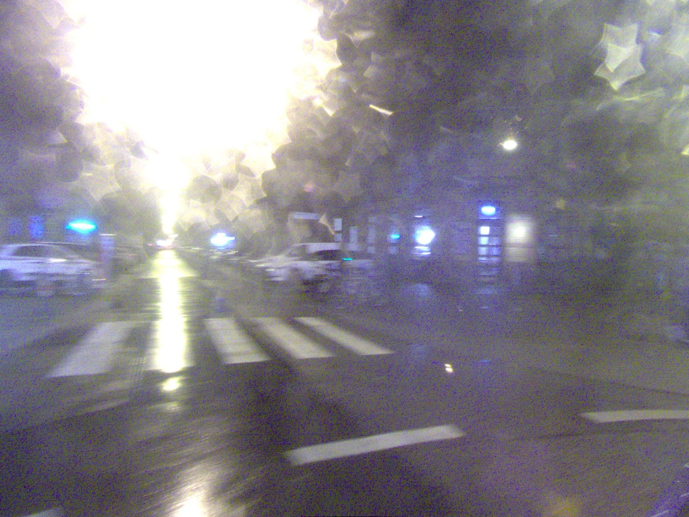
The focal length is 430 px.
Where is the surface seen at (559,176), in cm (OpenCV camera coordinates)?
(1033, -378, 2018)

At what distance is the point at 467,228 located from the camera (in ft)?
61.6

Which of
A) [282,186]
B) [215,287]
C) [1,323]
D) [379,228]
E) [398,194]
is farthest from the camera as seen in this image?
[282,186]

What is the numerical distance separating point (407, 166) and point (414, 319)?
14.0 metres

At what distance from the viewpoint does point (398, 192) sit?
75.0 feet

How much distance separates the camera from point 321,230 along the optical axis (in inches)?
1370

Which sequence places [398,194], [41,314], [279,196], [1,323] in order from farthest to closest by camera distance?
[279,196], [398,194], [41,314], [1,323]

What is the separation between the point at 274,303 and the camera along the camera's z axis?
12.4 meters

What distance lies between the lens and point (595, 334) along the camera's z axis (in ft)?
26.1

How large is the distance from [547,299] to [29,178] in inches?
1291

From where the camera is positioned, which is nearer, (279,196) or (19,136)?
(19,136)

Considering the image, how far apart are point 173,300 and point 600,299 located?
13083 millimetres

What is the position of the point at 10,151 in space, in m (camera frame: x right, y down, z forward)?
(-19.81, -6.13, 25.83)

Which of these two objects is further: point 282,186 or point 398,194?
point 282,186

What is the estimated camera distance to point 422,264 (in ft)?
68.2

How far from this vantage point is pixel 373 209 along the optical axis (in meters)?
26.0

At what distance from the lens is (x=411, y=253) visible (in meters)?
22.1

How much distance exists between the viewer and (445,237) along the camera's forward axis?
19198mm

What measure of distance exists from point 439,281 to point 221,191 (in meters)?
23.3

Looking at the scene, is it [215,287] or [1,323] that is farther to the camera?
[215,287]

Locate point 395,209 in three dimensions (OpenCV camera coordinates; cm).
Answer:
(287, -267, 2380)

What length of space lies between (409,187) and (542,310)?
12.3 meters

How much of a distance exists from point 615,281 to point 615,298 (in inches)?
120
